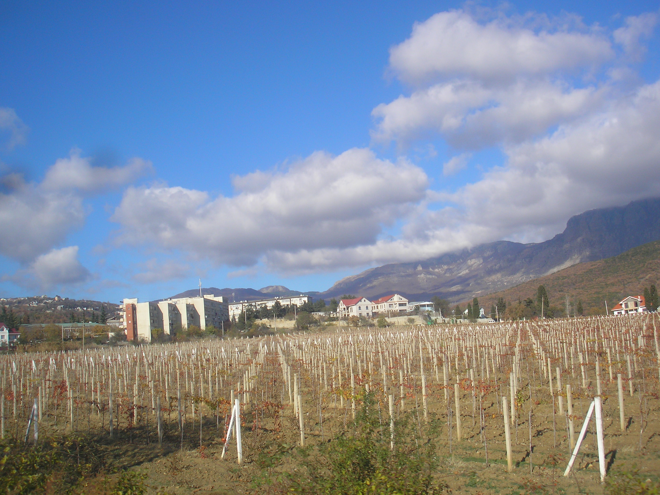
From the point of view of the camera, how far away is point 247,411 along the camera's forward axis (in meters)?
14.1

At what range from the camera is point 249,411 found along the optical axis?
46.5ft

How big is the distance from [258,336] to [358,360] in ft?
139

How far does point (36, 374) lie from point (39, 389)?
13.1m

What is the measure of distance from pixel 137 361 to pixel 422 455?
74.2 ft

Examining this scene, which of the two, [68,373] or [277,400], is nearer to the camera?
[277,400]

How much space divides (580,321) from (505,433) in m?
42.1

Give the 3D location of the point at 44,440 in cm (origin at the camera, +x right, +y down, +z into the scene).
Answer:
(-653, 443, 992)

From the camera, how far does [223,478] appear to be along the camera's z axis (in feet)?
29.0

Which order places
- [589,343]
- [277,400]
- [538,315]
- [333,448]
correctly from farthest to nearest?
1. [538,315]
2. [589,343]
3. [277,400]
4. [333,448]

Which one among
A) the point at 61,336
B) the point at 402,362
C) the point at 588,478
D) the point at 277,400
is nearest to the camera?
the point at 588,478

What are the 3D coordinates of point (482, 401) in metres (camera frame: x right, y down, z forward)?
(3.90, 3.95, 11.12)

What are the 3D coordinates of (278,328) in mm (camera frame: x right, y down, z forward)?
(-9021, 14030, 75375)

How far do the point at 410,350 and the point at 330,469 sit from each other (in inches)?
877

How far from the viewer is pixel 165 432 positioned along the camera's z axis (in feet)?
41.4

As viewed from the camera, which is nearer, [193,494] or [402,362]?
[193,494]

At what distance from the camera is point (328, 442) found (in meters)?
10.4

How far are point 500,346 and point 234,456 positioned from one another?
18.8 m

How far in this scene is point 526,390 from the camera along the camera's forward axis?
1477 cm

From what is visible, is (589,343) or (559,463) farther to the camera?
(589,343)

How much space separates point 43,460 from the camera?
20.2 ft

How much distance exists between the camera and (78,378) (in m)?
22.2

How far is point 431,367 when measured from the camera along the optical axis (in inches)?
831
